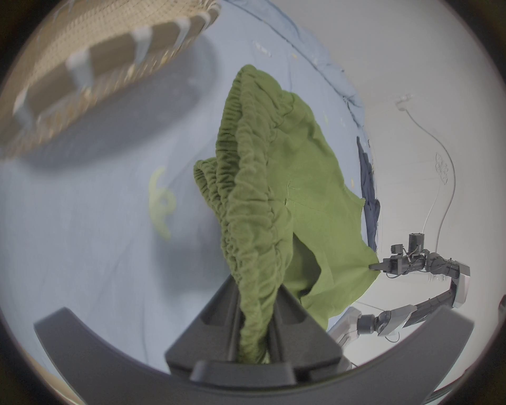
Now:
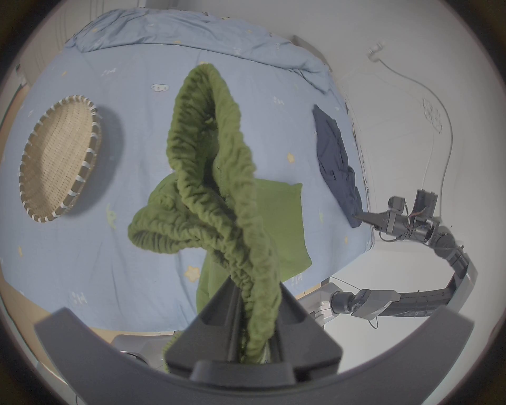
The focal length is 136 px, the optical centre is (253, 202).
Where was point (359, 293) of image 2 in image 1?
[382, 315]
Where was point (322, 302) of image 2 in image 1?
[351, 325]
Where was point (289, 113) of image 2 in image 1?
[348, 138]
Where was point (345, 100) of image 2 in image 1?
[367, 137]
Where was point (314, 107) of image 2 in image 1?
[357, 138]
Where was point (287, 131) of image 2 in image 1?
[349, 155]
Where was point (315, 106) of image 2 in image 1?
[357, 137]
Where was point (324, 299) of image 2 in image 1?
[352, 322]
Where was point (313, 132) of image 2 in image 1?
[358, 161]
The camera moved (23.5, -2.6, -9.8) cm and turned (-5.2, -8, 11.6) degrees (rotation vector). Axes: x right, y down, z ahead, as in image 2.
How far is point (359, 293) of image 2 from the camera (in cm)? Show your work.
Same point in image 1: (382, 315)
Lens distortion: too large to triangulate
Estimated depth ≈ 33.5 cm
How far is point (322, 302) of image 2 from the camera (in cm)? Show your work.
Same point in image 1: (351, 325)
Lens distortion: too large to triangulate
Estimated depth ≈ 39.8 cm
